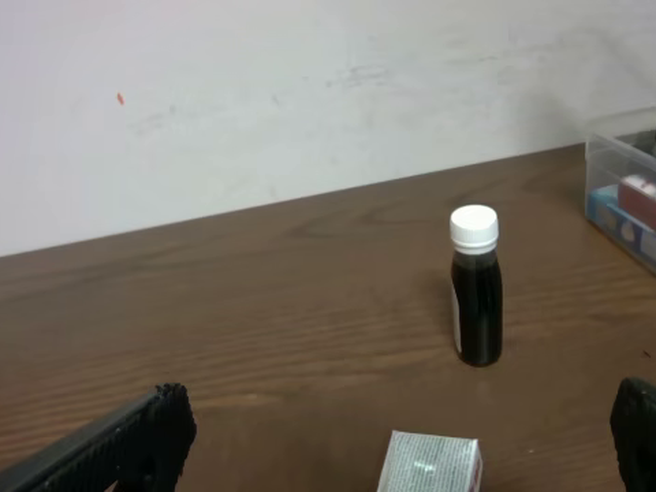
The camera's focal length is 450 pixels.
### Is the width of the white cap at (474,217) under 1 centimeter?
no

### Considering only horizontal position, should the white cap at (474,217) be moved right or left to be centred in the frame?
left

